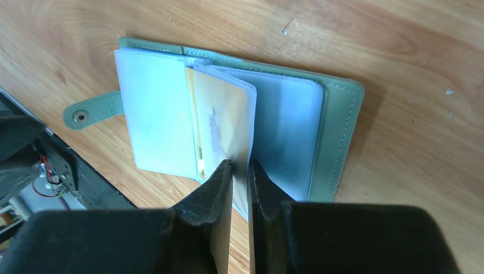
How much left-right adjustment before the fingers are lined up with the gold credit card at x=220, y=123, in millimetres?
5 millimetres left.

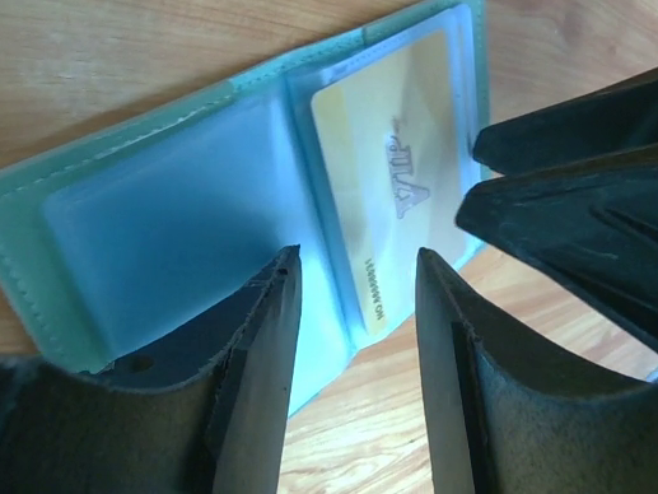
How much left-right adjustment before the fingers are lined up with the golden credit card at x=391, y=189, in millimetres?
10 millimetres right.

